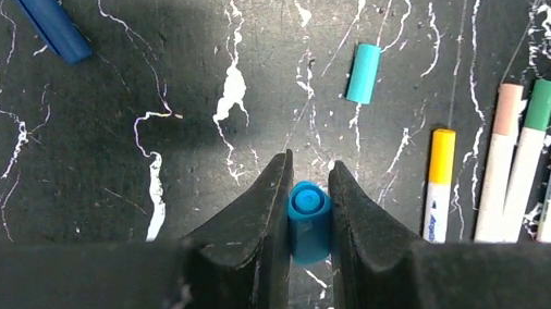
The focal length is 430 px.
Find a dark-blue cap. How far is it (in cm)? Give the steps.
Pixel: (48, 11)
Edge pixels: (33, 25), (61, 6)
Apparent span = √((61 - 33)² + (25 - 6)²) = 34 px
True span ≈ 1.5 cm
Depth = focal length · true span / apparent span = 430 · 1.5 / 34 = 19.0 cm
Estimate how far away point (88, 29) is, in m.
0.188
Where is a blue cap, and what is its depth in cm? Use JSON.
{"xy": [308, 224], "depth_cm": 11.8}
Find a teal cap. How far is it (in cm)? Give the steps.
Pixel: (363, 73)
Edge pixels: (356, 103), (370, 44)
Apparent span = √((370 - 356)² + (103 - 44)²) = 61 px
True span ≈ 3.0 cm
Depth = focal length · true span / apparent span = 430 · 3.0 / 61 = 21.1 cm
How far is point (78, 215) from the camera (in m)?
0.202
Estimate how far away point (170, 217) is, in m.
0.214
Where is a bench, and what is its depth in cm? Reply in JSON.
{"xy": [138, 120], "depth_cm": 20.1}
